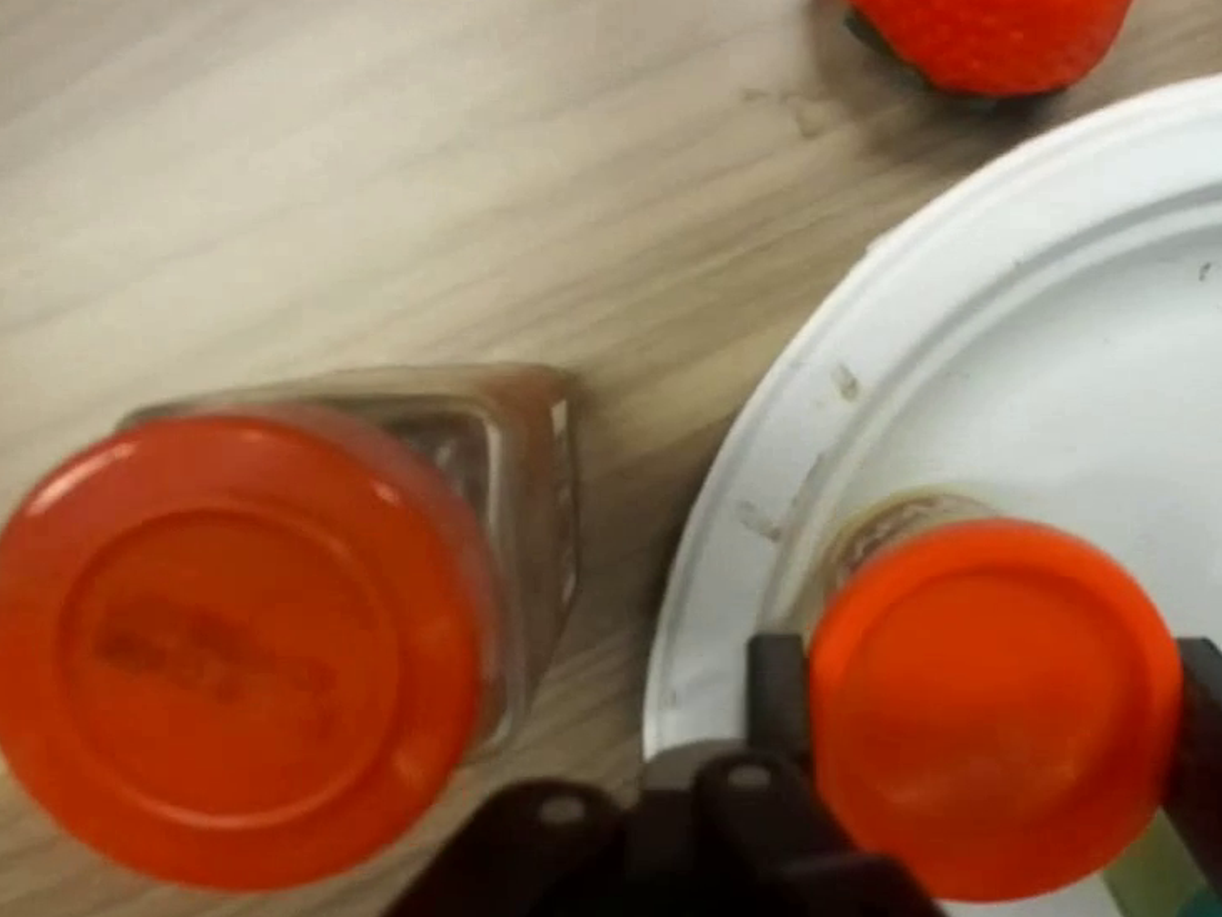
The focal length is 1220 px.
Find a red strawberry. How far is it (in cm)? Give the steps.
Pixel: (997, 7)
Opposite edges: (858, 15), (1124, 15)
Size in pixels = 1124 - 858 = 266 px
Real size ≈ 3.7 cm
Distance from the camera = focal length · real size / size in pixels = 1220 · 3.7 / 266 = 17.0 cm
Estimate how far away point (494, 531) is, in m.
0.120
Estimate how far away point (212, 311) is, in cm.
20.3
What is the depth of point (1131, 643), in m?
0.156
